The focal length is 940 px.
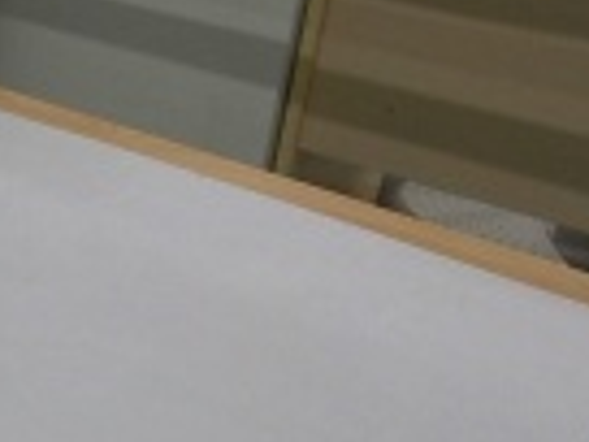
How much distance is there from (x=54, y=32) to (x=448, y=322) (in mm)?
1459

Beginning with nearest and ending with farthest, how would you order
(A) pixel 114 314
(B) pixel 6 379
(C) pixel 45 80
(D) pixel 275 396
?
1. (B) pixel 6 379
2. (D) pixel 275 396
3. (A) pixel 114 314
4. (C) pixel 45 80

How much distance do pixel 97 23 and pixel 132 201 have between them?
4.257 ft

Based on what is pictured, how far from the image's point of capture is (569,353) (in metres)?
0.377

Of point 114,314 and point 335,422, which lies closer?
point 335,422

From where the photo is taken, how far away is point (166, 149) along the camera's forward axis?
576mm

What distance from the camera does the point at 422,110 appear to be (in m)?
1.516

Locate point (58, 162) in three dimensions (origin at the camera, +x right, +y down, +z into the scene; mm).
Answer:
(-117, -30, 464)

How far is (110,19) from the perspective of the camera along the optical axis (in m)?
1.648

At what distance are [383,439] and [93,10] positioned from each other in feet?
4.854

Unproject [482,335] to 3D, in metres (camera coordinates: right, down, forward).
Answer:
(0.067, 0.044, 0.375)

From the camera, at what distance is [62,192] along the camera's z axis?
16.87 inches

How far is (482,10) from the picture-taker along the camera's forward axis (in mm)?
1445

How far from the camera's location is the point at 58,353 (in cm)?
29.9

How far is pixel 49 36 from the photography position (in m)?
1.703

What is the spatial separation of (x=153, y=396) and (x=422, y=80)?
1.260 m

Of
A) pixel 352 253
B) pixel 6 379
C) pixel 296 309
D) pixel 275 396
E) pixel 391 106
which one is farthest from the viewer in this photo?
pixel 391 106

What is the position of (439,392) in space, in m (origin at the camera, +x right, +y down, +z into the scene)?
(0.046, 0.057, 0.328)

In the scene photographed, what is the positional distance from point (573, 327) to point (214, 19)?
1256mm

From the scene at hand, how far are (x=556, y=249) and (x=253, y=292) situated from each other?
1720 millimetres

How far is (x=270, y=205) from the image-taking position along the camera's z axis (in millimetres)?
460

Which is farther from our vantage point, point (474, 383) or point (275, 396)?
point (474, 383)

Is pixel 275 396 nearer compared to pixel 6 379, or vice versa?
pixel 6 379
